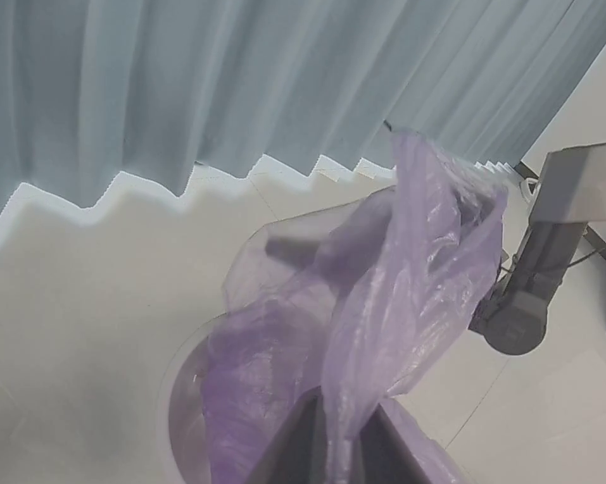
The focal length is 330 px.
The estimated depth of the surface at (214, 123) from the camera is 70.5 cm.
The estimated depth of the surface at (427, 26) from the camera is 73.4 cm.
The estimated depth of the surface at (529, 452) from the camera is 58.2 cm.
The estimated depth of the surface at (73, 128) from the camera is 46.6 cm.
